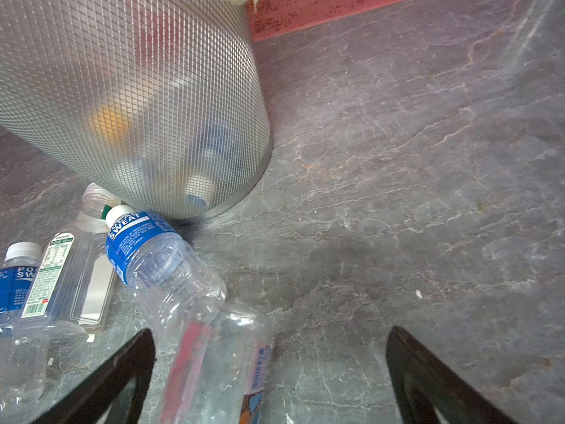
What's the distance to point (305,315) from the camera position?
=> 8.5in
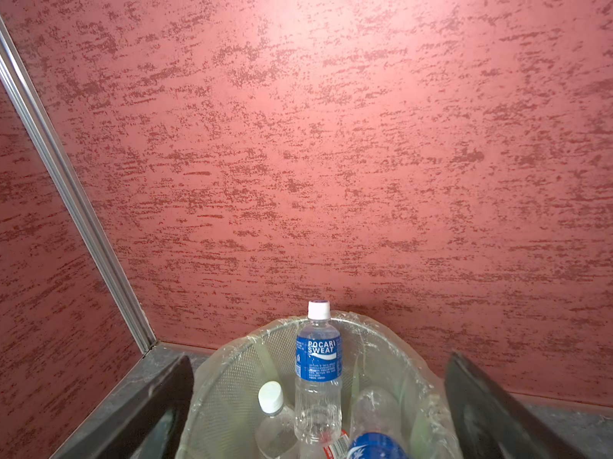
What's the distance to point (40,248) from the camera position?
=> 23.4in
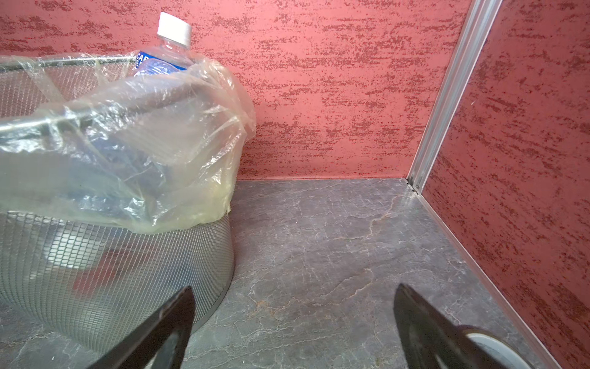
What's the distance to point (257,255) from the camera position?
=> 14.6in
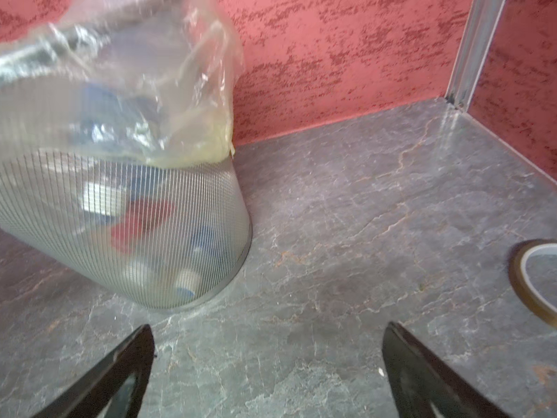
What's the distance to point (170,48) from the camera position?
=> 5.5in
